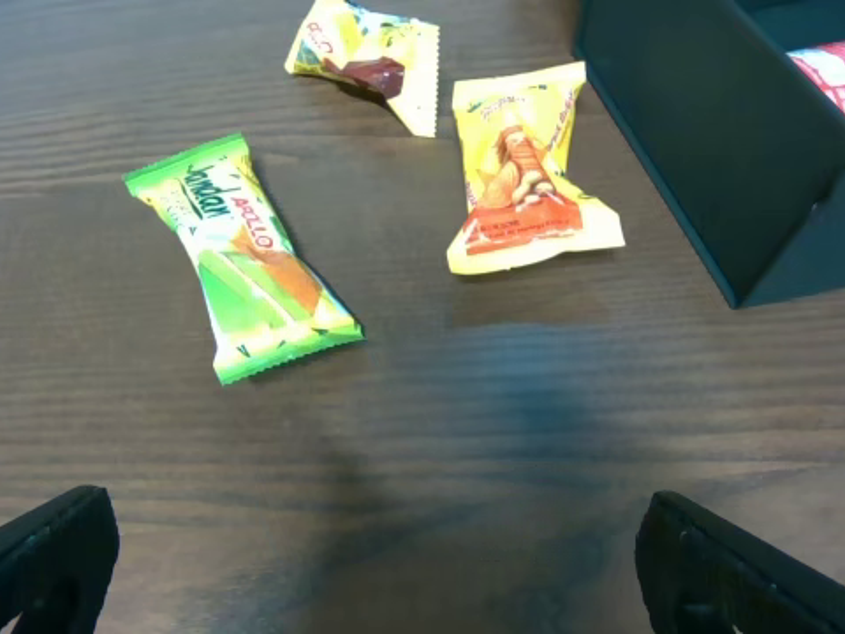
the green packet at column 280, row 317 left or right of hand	Left.
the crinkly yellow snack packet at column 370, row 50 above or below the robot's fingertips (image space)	Above.
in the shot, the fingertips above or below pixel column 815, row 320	Below.
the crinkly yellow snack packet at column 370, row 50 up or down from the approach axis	Up.
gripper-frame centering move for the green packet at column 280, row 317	3.3 cm left / 2.1 cm down.
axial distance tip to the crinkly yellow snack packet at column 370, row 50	24.9 cm.
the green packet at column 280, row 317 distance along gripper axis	12.0 cm.
